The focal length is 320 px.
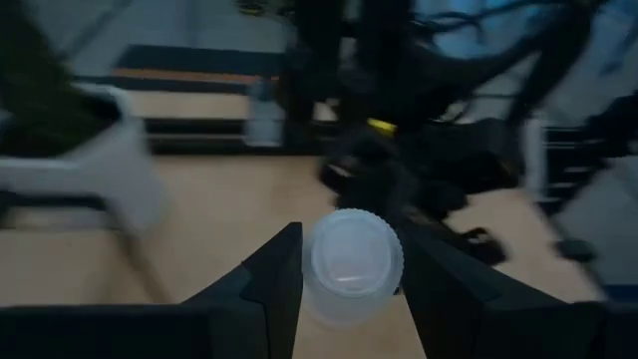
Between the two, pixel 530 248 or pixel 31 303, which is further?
pixel 530 248

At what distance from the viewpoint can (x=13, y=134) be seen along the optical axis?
27.6cm

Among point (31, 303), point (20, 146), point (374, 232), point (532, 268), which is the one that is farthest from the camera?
point (532, 268)

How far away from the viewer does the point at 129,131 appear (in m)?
0.318

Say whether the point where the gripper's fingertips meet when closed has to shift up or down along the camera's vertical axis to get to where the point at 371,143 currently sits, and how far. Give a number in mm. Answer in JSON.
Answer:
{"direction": "up", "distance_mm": 44}

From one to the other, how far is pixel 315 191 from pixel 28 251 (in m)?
0.341

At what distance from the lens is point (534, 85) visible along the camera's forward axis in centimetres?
48.2

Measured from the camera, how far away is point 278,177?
0.483m

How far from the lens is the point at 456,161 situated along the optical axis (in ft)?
0.786

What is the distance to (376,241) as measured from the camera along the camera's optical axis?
0.098 m

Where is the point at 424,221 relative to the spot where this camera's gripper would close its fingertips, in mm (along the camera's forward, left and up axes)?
(141, -70, -12)

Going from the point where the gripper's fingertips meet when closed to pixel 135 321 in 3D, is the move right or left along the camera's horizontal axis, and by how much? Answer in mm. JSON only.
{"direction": "left", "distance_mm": 30}

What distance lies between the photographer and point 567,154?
1.914ft

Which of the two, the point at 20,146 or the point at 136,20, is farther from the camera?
the point at 136,20

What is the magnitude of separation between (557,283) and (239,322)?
0.483 m

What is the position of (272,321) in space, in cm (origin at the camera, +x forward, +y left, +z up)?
(6.5, 1.0, -2.8)

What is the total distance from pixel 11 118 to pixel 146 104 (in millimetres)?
285

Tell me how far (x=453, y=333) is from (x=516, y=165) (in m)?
0.206

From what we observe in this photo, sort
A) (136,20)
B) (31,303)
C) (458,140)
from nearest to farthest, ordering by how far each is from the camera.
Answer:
(458,140) → (31,303) → (136,20)

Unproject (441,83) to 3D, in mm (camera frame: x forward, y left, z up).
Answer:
(263, -97, 81)

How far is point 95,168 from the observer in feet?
0.977

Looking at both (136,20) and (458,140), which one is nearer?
(458,140)

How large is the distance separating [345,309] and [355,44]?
278 millimetres

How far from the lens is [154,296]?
0.334m

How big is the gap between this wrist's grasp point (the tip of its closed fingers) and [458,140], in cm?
17.7

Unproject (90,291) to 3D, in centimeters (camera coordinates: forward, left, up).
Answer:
(32.9, 23.8, -11.2)

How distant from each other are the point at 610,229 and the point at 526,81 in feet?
3.667
